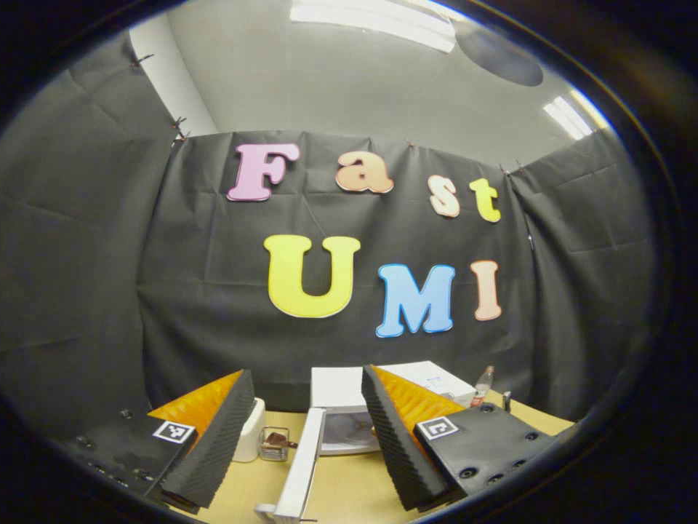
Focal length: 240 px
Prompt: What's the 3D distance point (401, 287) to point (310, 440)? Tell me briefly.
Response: The segment joining point (401, 287) and point (310, 440) has a length of 71.0 cm.

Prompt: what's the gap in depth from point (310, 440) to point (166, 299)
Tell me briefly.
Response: The distance from the camera to point (166, 299) exceeds that to point (310, 440) by 33.6 cm.

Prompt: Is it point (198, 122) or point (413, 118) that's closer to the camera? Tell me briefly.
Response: Of point (198, 122) and point (413, 118), the shallower in depth is point (198, 122).

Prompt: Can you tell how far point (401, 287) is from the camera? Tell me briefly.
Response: Looking through the camera, point (401, 287) is about 90.8 cm away.

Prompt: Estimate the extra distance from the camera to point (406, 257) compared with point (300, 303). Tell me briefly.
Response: The extra depth of point (406, 257) over point (300, 303) is 14.8 cm.

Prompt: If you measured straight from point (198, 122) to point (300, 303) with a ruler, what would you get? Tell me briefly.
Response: The direct distance between point (198, 122) and point (300, 303) works out to 214.9 cm.

